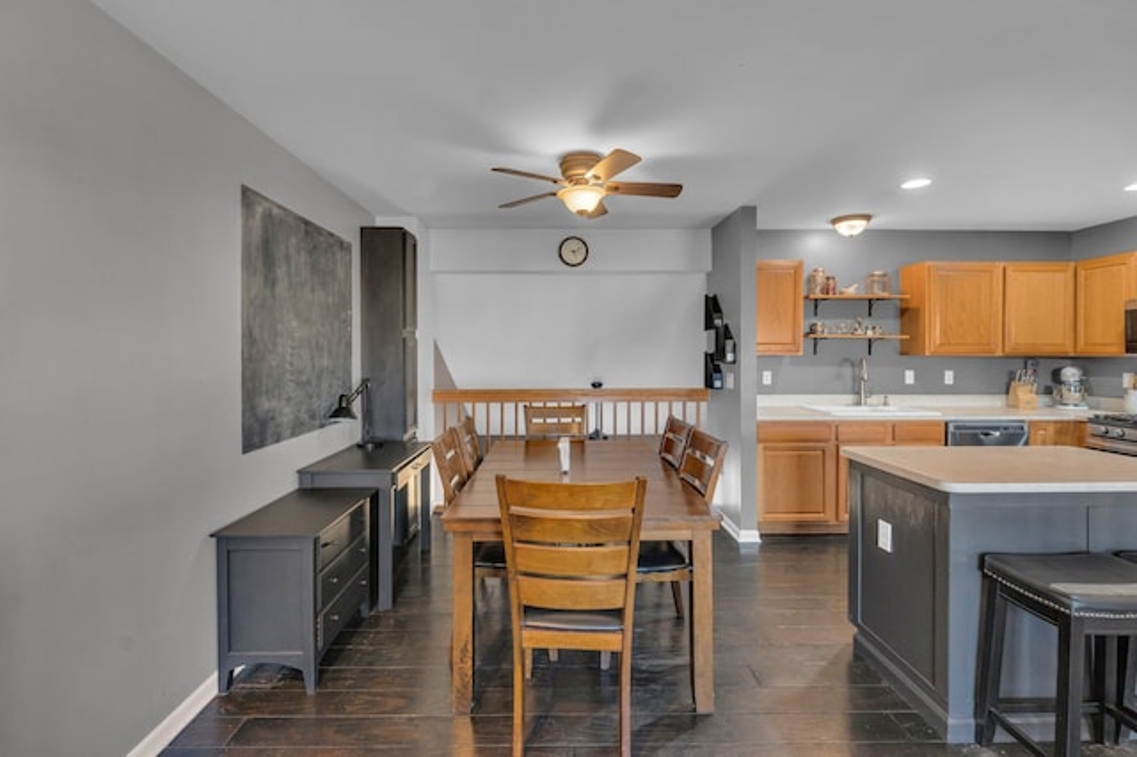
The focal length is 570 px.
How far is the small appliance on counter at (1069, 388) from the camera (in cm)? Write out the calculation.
Opposite edges: (1070, 364), (1070, 407)
Actual span ≈ 36.1 cm
Span in the image = 407 - 364 = 43 px
Depth = focal length * actual span / span in the image = 570 * 36.1 / 43 = 478.5 cm
